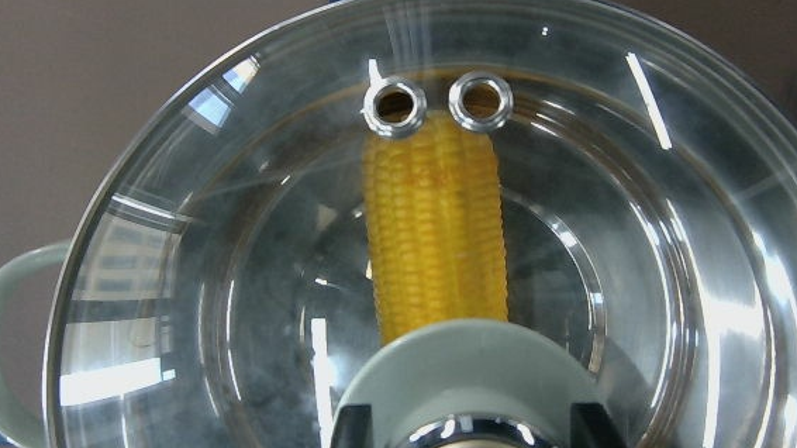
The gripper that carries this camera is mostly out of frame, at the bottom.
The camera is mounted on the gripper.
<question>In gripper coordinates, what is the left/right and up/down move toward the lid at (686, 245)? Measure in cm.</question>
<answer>8.5 right, 3.5 up</answer>
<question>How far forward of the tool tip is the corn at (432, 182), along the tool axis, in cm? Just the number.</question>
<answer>7.1</answer>
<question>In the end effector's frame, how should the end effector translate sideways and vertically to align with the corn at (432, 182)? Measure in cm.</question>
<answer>0.8 left, 5.9 up</answer>
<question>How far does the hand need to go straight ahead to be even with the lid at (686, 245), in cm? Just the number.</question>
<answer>8.2</answer>
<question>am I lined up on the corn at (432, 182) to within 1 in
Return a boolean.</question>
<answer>False</answer>
